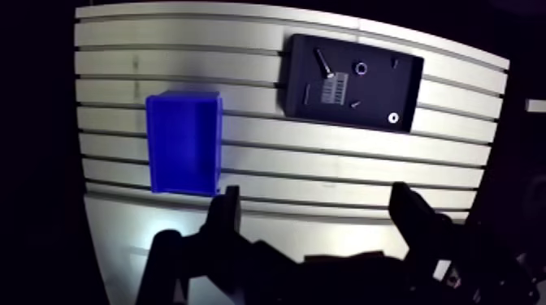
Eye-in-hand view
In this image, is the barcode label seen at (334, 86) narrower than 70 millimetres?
Yep.
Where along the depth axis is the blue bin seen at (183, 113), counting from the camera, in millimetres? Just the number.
486
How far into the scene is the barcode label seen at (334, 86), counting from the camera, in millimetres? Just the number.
467
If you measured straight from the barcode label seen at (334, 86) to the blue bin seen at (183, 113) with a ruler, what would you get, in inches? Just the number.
9.5
